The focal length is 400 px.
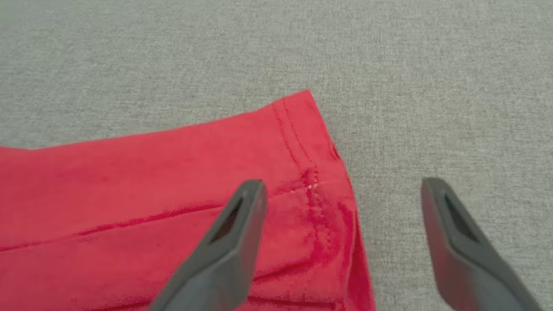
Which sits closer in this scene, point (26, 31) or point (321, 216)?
point (321, 216)

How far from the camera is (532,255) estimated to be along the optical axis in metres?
0.14

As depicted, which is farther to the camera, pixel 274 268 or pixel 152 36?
pixel 152 36

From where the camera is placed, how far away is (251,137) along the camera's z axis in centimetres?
17.2

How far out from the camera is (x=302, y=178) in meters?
0.15

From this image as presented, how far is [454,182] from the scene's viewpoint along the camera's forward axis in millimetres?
169

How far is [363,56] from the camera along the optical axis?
23.2 cm

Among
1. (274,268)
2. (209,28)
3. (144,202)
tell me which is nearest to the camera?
(274,268)

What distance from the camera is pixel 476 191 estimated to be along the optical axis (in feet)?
0.54

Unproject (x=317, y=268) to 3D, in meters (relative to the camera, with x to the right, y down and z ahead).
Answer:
(0.014, 0.039, 0.134)

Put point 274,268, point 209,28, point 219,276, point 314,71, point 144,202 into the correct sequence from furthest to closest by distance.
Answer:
point 209,28, point 314,71, point 144,202, point 274,268, point 219,276

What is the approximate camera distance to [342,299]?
0.443 feet

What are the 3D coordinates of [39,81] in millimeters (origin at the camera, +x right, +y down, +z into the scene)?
(-136, -43, 248)

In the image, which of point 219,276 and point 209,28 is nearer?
point 219,276

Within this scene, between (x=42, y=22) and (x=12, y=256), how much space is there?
207mm

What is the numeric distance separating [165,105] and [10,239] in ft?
0.31

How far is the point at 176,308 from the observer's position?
0.07 meters

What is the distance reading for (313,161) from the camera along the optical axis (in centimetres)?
15.4

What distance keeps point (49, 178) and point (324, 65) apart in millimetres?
146

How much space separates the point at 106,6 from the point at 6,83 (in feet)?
0.31

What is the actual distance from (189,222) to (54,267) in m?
0.05

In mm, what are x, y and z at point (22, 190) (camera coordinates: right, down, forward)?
(-99, 14, 168)

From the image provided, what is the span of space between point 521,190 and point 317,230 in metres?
0.10
